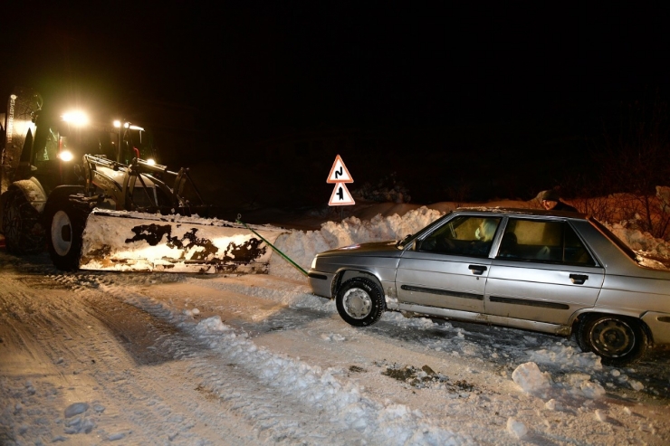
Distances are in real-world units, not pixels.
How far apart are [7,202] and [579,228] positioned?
11.5 meters

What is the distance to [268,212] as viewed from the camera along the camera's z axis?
19.0 metres

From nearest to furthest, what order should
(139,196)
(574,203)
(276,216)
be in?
1. (139,196)
2. (574,203)
3. (276,216)

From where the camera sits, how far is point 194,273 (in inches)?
327

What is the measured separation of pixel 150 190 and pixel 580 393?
27.2 ft

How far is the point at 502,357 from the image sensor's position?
4.82 metres

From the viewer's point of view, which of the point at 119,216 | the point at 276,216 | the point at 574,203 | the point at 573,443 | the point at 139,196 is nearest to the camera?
the point at 573,443

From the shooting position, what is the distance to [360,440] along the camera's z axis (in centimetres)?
323

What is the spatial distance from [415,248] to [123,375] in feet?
11.4

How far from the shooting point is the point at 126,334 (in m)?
5.21

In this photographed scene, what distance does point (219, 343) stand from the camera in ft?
16.3

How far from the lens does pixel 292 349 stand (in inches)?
191

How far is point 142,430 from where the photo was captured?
329cm

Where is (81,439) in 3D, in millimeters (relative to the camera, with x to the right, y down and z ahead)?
(-1808, 1546, 3152)

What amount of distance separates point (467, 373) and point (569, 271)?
1.59 meters

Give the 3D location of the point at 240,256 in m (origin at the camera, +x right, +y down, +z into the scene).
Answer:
(-1.84, 0.65, 8.59)

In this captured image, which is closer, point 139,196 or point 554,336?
point 554,336

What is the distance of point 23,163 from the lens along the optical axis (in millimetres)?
10109

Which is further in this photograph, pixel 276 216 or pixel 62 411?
pixel 276 216

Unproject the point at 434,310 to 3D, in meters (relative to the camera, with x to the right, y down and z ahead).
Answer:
(1.21, 1.07, 5.38)

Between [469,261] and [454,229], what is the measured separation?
923mm

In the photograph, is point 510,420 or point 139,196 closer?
point 510,420

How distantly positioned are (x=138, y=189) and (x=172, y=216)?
5.87ft
